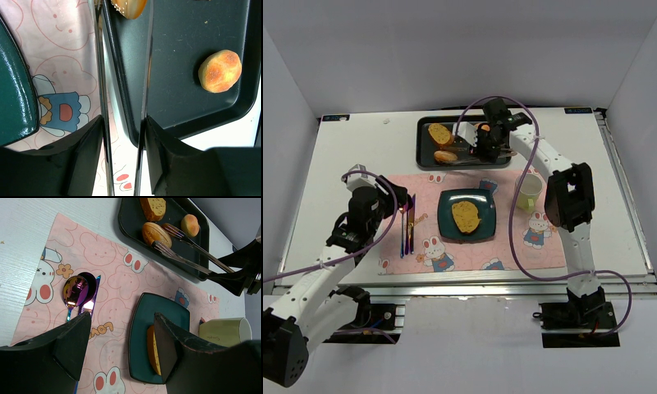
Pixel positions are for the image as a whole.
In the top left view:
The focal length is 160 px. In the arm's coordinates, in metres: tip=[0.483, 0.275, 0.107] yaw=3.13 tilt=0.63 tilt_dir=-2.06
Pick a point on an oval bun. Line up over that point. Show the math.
Oval bun: at (129, 6)
Spot straight below the gripper: (107, 93)
Gap right in the picture ≈ 0.021 m
Gap up in the picture ≈ 0.102 m
Picture right, in the arm's axes = (cos(yaw), sin(yaw)) = (cos(3.13), sin(3.13)) = (-1.000, 0.012)
Picture up, in the arm's axes = (-sin(yaw), cos(yaw)) = (-0.012, -1.000)
Move = gap right × picture right + gap up × picture up = 0.021 × (-1.000, 0.012) + 0.102 × (-0.012, -1.000) = (-0.022, -0.102) m
Goal = tip + move = (0.483, 0.275) + (-0.022, -0.102) = (0.461, 0.173) m
Distance to move = √((-0.022)² + (-0.102)²) = 0.104 m
Already lined up (within 0.02 m)? 0.104 ≥ 0.02, so no
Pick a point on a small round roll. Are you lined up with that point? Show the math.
Small round roll: at (220, 70)
Spot straight below the gripper: (107, 93)
Gap right in the picture ≈ 0.155 m
Gap up in the picture ≈ 0.031 m
Picture right, in the arm's axes = (cos(yaw), sin(yaw)) = (cos(3.13), sin(3.13)) = (-1.000, 0.012)
Picture up, in the arm's axes = (-sin(yaw), cos(yaw)) = (-0.012, -1.000)
Move = gap right × picture right + gap up × picture up = 0.155 × (-1.000, 0.012) + 0.031 × (-0.012, -1.000) = (-0.155, -0.029) m
Goal = tip + move = (0.483, 0.275) + (-0.155, -0.029) = (0.328, 0.246) m
Distance to move = √((-0.155)² + (-0.029)²) = 0.158 m
Lined up (within 0.02 m)? 0.158 ≥ 0.02, so no
